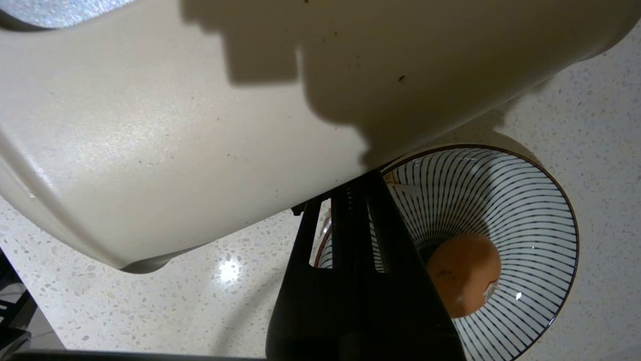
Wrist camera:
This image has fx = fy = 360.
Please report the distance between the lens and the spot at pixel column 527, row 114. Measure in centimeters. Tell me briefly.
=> Roughly 24.1 centimetres from the viewpoint.
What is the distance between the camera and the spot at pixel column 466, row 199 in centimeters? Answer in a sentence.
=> Its depth is about 23.9 centimetres.
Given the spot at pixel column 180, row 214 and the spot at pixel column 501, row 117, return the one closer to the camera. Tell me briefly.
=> the spot at pixel column 180, row 214
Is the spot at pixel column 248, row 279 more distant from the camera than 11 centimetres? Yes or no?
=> Yes.
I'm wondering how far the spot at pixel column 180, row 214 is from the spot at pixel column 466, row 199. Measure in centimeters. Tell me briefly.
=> roughly 21.8 centimetres
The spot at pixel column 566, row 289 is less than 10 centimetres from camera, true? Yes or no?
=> No.
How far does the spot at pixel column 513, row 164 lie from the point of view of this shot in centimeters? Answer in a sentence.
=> That's 22.0 centimetres.
